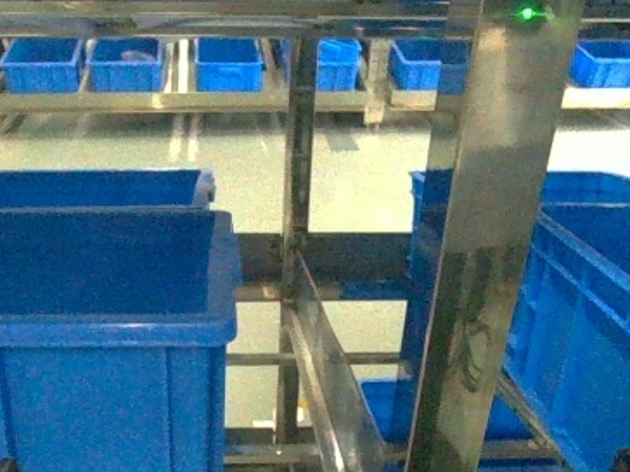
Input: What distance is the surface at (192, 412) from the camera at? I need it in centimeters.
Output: It's roughly 41.9 cm from the lens.
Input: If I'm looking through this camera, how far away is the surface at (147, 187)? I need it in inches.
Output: Roughly 38.0 in from the viewpoint.
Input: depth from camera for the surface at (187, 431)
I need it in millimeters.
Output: The depth is 423 mm.
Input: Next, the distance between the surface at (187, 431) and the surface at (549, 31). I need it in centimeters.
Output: Roughly 29.8 cm in a straight line.
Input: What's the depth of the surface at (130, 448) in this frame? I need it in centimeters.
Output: Somewhere near 42.0 cm.
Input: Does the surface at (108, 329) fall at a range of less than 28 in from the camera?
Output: Yep.
